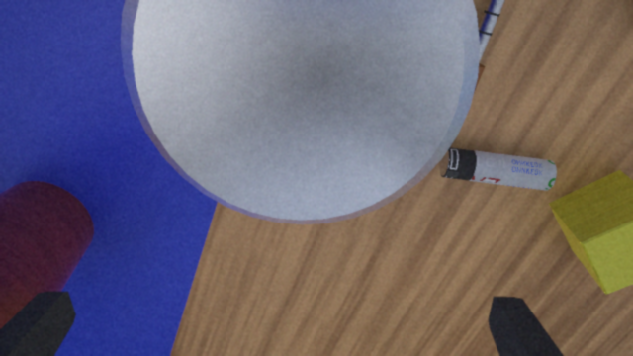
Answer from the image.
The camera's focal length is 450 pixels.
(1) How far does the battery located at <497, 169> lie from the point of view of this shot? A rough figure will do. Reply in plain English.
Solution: Estimated at 8 in.
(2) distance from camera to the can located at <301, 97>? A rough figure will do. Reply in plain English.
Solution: Its depth is about 4 in.
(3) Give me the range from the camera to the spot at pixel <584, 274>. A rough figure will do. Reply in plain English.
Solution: 10 in from the camera.
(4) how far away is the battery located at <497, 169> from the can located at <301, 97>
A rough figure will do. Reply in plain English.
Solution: My estimate is 6 in.
